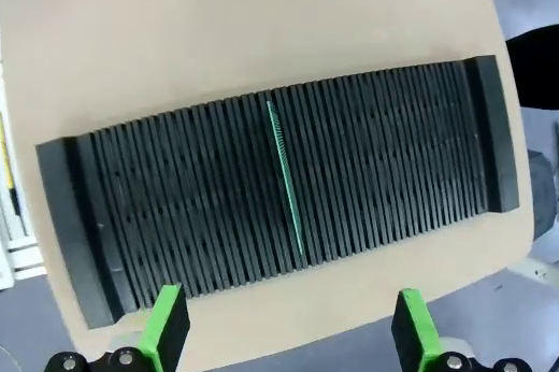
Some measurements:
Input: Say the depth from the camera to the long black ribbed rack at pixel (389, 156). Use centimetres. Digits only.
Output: 37.9
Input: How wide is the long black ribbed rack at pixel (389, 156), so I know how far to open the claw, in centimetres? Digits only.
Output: 17.4
